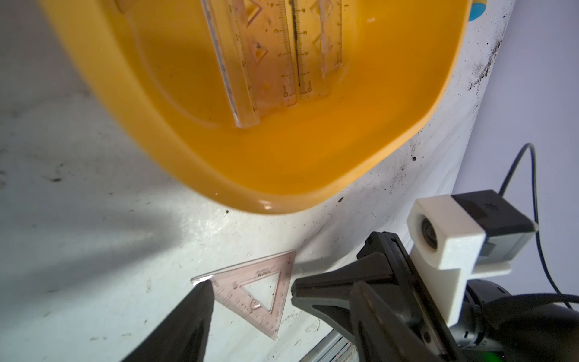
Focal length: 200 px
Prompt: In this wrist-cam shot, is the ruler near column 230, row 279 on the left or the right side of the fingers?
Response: left

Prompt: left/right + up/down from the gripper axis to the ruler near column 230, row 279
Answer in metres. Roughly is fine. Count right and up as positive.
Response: (-0.04, -0.03)

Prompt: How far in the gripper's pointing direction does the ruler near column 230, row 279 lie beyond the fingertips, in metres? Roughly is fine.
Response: 0.03

